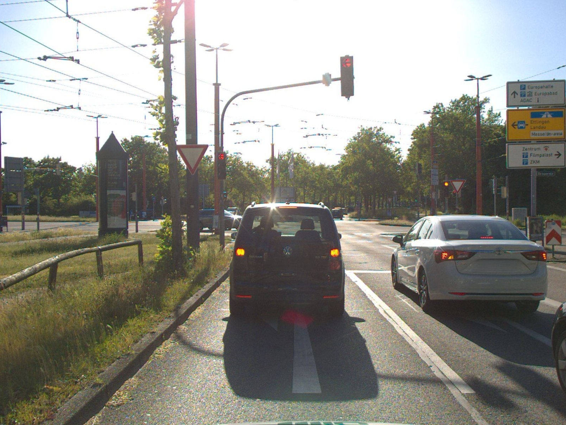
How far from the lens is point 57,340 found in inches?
222

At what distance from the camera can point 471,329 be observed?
7.60 meters

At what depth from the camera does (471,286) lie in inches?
317

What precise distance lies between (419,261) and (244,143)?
2451 cm

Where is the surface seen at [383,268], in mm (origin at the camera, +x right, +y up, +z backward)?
(2745, -1453, -15507)

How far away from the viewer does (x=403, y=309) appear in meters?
8.89

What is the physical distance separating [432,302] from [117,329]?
4.81 metres

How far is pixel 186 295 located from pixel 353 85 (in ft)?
31.7

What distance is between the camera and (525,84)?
22.2m

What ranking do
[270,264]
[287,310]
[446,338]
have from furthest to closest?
1. [287,310]
2. [270,264]
3. [446,338]

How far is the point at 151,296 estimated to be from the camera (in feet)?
28.4

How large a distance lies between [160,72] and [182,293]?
5360mm

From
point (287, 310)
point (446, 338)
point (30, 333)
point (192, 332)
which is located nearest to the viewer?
point (30, 333)

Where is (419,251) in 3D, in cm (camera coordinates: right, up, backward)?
(228, -62, -955)

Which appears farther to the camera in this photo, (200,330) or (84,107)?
(84,107)

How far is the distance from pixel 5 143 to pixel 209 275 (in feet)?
150

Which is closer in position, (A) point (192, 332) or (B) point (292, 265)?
(A) point (192, 332)

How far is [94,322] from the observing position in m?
7.02

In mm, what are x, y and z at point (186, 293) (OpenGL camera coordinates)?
(-1620, -1289, -9614)

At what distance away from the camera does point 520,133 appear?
2224 cm

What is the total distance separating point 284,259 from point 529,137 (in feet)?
57.4

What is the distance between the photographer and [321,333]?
7298mm

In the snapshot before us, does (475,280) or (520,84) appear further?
(520,84)
